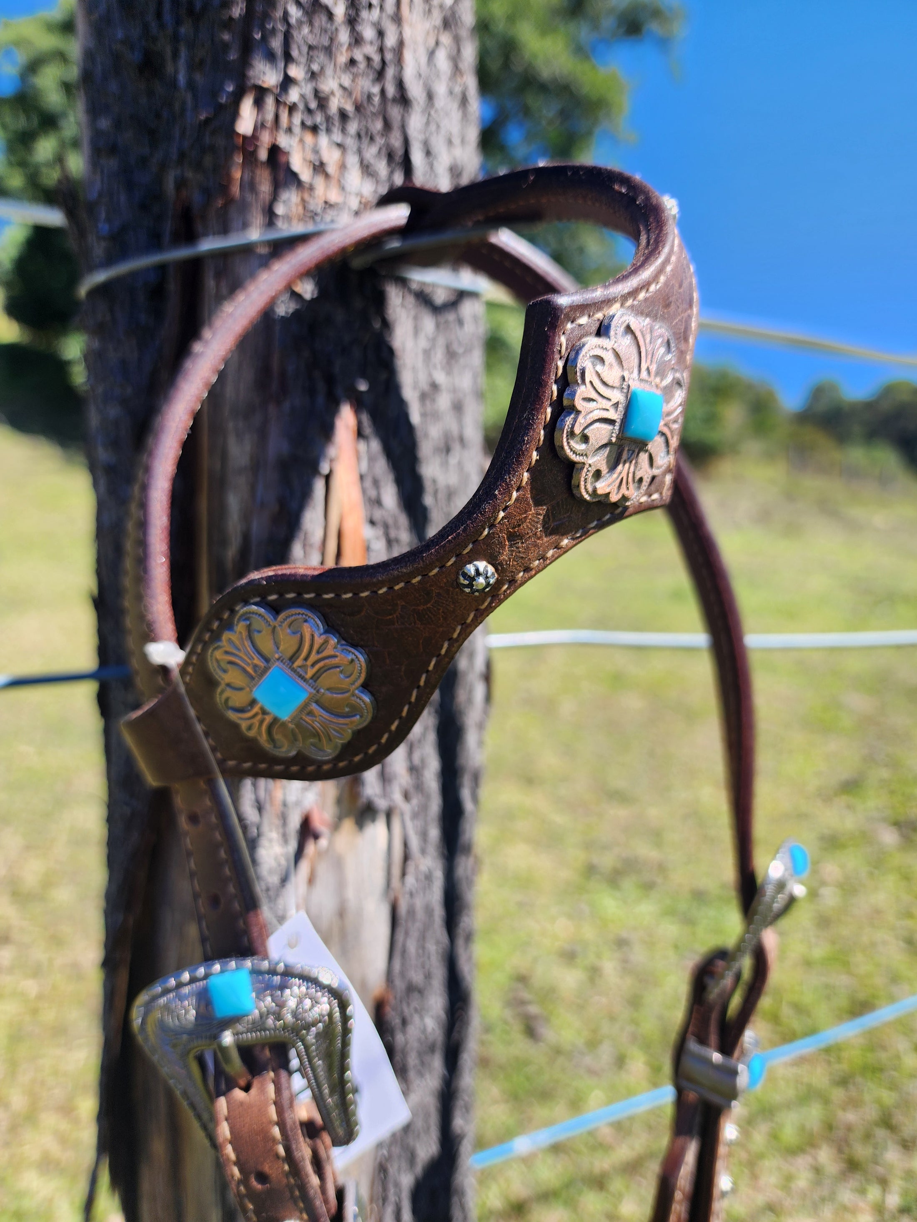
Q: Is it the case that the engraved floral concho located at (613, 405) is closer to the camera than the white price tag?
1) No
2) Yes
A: 2
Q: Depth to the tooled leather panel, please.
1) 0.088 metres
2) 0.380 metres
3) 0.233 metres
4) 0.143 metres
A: 3
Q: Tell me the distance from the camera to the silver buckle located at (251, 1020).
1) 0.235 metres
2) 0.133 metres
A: 1
